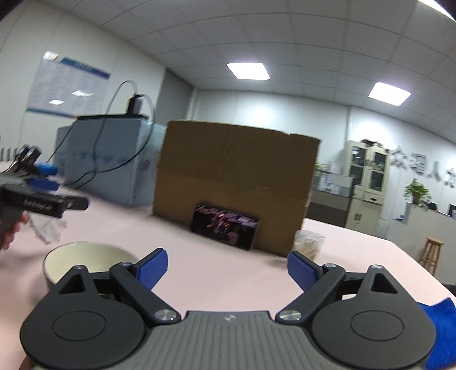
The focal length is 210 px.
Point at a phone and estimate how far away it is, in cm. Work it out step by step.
Pixel: (235, 229)
Endpoints: (219, 241), (229, 210)
Span in pixels = sqrt((229 - 219)**2 + (241 - 210)**2) = 33 px
Physical span ~ 7.8 cm
Depth = focal length * physical span / span in pixels = 210 * 7.8 / 33 = 49.6 cm
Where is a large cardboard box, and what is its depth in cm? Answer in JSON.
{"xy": [255, 172], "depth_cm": 50.1}
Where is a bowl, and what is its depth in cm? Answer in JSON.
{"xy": [99, 257], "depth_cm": 23.2}
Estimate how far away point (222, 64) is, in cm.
307.8
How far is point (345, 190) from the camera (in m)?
2.256
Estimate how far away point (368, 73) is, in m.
2.101
